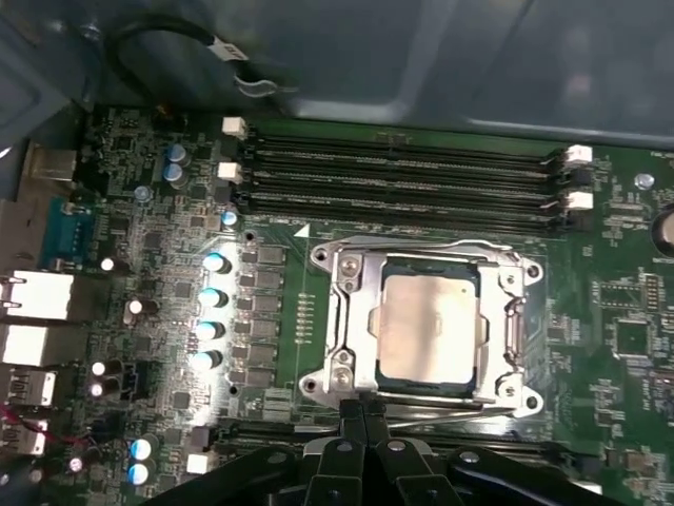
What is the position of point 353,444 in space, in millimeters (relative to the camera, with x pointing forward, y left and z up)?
(113, -5, -51)

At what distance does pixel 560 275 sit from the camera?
18.5cm

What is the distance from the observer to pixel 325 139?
0.188 metres

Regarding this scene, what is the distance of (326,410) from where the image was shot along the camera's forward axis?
17.4 centimetres

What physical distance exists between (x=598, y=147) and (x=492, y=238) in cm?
7.0

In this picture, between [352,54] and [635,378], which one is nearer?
[352,54]

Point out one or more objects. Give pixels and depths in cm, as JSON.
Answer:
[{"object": "thin metal cpu cover", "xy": [513, 317], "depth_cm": 17.6}]

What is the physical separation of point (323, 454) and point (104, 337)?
11.9 centimetres

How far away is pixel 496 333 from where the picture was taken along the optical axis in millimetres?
174

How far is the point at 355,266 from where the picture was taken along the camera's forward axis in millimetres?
178

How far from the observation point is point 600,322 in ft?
0.598

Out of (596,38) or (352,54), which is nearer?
(596,38)

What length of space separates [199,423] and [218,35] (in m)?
0.150

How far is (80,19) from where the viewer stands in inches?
5.30

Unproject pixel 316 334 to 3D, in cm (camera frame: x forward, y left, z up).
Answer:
(17.8, 0.8, -3.3)

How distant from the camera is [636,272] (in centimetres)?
18.6

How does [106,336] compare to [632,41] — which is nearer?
[632,41]

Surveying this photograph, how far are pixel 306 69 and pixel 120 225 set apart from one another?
0.342 feet
